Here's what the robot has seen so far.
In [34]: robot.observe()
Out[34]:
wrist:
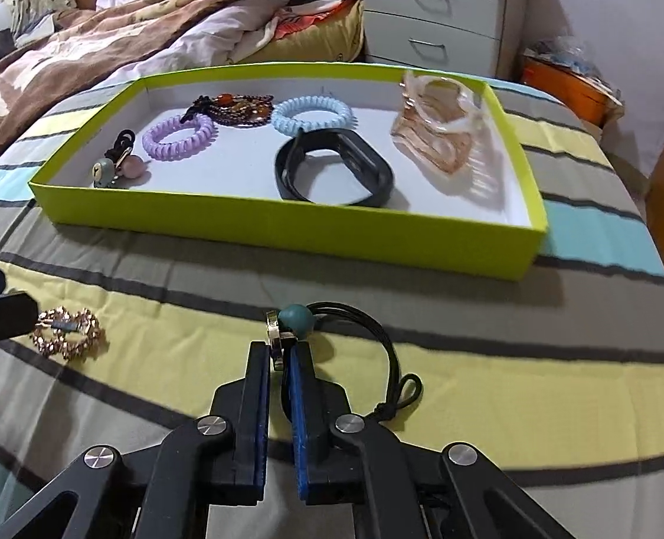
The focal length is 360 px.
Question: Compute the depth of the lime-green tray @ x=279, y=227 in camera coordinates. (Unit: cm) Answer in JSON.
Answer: {"result_cm": 15.0}

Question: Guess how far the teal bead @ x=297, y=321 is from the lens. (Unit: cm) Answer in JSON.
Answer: {"result_cm": 12.7}

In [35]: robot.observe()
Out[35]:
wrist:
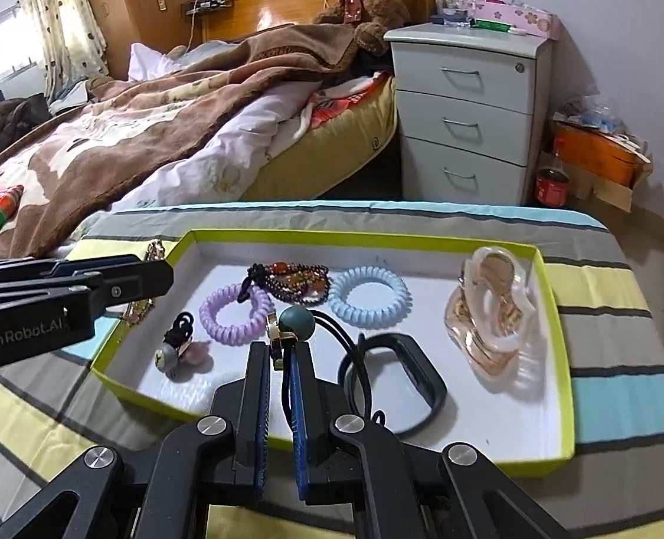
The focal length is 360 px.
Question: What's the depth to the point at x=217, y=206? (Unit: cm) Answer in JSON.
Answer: {"result_cm": 37.3}

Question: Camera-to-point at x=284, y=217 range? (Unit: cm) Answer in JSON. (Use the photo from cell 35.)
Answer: {"result_cm": 33.9}

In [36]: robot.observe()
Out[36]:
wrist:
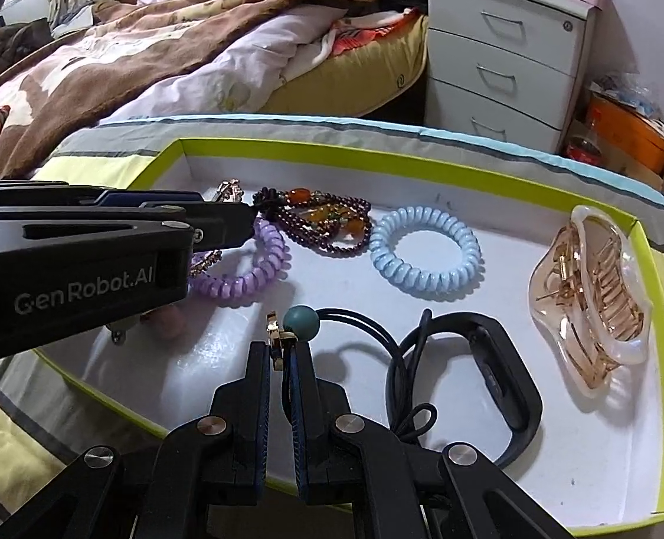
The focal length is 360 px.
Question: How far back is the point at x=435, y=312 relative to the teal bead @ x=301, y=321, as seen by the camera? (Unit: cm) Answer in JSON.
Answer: {"result_cm": 2.5}

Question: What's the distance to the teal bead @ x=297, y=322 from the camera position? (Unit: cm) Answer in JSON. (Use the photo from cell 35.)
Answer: {"result_cm": 12.8}

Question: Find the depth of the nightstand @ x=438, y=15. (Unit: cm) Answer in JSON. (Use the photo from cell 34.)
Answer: {"result_cm": 71.3}

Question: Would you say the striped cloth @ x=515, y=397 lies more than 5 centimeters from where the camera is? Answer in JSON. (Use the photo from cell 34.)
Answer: {"result": true}

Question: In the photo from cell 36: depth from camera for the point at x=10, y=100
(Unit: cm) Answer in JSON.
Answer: {"result_cm": 56.6}

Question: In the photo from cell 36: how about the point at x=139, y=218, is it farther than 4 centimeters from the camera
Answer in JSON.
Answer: {"result": true}

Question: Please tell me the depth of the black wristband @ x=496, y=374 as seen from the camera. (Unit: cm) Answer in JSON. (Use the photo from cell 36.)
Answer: {"result_cm": 12.3}

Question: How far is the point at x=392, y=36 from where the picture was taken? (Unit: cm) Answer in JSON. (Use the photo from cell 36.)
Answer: {"result_cm": 74.7}

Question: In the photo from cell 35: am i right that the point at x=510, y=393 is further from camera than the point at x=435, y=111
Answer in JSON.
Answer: {"result": false}

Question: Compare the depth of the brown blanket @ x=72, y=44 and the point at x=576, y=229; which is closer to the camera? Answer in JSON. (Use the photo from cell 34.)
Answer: {"result": "point at x=576, y=229"}

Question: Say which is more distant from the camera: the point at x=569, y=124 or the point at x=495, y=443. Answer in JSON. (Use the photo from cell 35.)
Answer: {"result": "point at x=569, y=124"}

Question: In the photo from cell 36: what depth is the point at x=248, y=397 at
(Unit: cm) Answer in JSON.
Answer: {"result_cm": 8.6}

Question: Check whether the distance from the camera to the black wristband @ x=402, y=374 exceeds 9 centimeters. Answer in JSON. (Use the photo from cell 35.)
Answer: {"result": true}

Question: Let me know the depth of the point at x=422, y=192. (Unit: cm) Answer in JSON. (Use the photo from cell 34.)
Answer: {"result_cm": 18.8}

